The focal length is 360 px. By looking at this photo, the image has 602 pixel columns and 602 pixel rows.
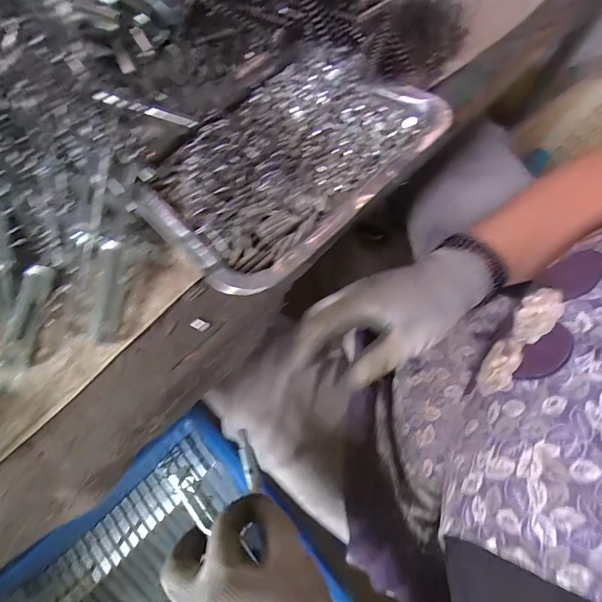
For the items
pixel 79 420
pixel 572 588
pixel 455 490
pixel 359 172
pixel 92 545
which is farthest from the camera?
pixel 92 545

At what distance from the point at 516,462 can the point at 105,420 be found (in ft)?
0.819

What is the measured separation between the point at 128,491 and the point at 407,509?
33.8 centimetres

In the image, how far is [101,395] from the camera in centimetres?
24.5

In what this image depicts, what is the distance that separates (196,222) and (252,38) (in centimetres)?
20.5

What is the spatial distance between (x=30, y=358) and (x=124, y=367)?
2.59 inches

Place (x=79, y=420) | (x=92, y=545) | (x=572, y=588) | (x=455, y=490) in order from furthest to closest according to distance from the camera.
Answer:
(x=92, y=545) > (x=79, y=420) > (x=455, y=490) > (x=572, y=588)

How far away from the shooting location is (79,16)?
1.010 ft

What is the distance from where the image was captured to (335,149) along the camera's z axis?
32.1 centimetres

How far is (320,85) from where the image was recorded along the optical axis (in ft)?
1.090

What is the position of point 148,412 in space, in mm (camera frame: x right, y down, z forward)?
(-107, 78, 249)

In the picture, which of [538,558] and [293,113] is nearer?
[538,558]

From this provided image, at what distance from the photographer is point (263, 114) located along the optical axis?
1.080 feet

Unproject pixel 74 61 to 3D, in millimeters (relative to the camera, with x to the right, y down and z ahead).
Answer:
(-189, -201, 297)

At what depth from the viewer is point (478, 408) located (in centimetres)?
22.8

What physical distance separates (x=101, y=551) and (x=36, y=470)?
0.864 feet

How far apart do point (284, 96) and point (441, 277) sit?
0.223 m

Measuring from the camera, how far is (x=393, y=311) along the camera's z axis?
266mm

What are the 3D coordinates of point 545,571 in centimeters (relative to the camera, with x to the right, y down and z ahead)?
(10.7, 11.9, 15.6)

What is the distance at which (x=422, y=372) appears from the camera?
1.084ft

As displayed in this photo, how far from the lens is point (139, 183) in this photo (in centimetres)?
27.2

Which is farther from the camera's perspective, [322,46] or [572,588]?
[322,46]

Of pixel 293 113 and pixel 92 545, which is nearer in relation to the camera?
pixel 293 113
